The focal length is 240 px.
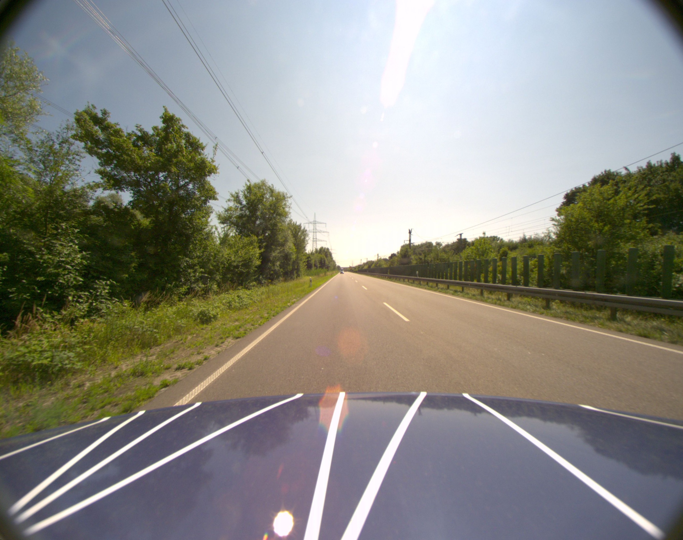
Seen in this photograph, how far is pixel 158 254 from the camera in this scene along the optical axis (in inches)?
474

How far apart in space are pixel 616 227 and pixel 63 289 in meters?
18.4

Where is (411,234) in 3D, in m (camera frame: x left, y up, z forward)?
(-17.04, 9.45, 59.40)

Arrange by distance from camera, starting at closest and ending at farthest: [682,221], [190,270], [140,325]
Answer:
[140,325] < [190,270] < [682,221]

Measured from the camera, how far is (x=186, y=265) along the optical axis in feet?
37.8

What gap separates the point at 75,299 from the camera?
638 cm

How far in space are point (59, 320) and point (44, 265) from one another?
1.47m

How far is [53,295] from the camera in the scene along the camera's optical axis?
19.5 ft

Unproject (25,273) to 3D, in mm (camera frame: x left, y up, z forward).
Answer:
(8053, -7, 6094)

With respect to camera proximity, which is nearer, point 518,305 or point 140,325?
point 140,325

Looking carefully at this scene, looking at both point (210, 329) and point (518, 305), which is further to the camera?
point (518, 305)

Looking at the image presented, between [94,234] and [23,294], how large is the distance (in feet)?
12.0

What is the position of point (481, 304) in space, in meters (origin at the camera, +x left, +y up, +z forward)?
(-6.17, -1.43, 10.68)

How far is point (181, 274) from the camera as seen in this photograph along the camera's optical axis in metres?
11.1

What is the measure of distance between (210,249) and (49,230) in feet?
20.7

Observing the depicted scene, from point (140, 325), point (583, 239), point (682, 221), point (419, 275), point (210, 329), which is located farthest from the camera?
point (682, 221)

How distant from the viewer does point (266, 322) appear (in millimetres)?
7891

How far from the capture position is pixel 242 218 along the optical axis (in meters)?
21.4

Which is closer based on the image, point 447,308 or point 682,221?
point 447,308

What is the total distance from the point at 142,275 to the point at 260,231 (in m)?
14.9

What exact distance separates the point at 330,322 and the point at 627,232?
11878mm

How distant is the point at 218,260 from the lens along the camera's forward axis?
548 inches

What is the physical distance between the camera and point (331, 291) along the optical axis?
18851 mm
